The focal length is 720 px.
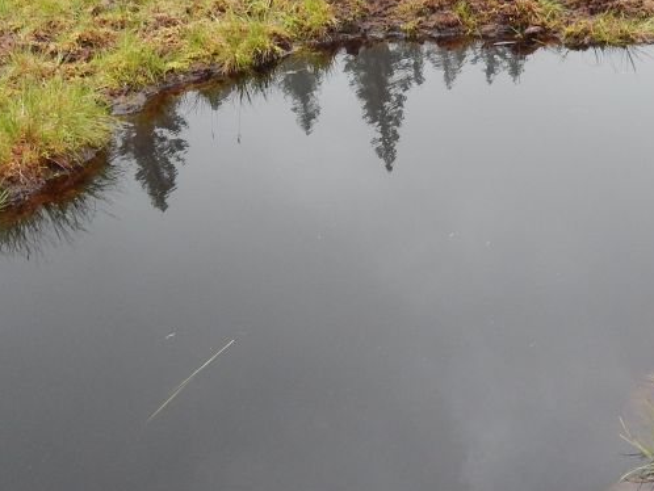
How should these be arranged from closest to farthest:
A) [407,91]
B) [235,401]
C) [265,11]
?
[235,401] < [407,91] < [265,11]

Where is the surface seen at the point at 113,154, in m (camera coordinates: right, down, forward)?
(-1.54, -0.67, 5.18)

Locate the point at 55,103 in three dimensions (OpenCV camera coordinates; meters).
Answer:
(-1.99, -1.06, 5.25)

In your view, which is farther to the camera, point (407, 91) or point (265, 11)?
point (265, 11)

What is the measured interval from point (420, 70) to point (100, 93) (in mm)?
2606

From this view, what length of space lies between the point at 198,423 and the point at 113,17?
5.03m

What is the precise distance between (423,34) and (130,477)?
15.9 feet

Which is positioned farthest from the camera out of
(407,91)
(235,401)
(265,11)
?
(265,11)

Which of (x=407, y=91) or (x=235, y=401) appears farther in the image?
(x=407, y=91)

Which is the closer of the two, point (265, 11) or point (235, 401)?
point (235, 401)

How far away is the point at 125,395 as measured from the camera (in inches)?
122

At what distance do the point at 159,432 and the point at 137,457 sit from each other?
5.1 inches

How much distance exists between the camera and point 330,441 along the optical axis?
2.80 m

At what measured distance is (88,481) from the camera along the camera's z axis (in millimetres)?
2747

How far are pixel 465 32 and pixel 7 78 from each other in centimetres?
395

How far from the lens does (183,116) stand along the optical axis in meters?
5.62

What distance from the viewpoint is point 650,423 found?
2.74 metres

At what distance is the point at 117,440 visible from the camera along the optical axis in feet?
9.50

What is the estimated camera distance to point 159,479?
2.73m

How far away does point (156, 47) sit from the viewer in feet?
20.5

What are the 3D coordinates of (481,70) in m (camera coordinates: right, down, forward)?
(1.24, -1.42, 5.70)

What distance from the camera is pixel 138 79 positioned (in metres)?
5.99

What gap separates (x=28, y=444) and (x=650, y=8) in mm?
5825
